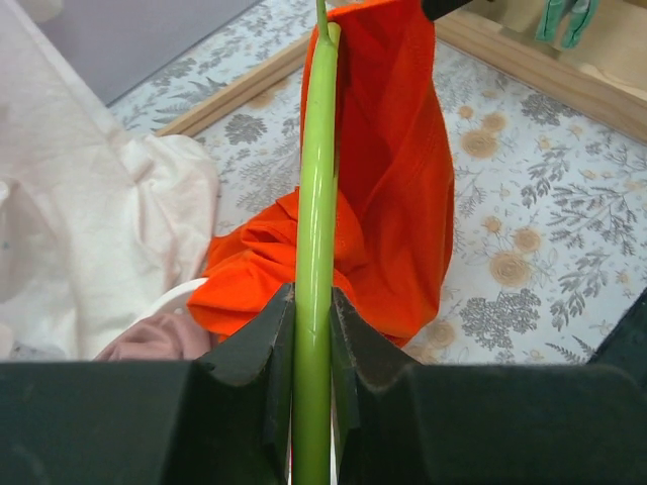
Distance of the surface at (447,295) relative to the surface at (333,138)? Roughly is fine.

32 cm

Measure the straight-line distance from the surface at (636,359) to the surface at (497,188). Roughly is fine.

22 cm

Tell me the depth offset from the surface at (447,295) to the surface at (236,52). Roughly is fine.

22 cm

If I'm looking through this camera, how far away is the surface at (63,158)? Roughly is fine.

41 cm

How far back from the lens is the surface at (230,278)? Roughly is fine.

33 cm

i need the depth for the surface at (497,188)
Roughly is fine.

47 cm

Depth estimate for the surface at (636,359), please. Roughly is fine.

37 cm

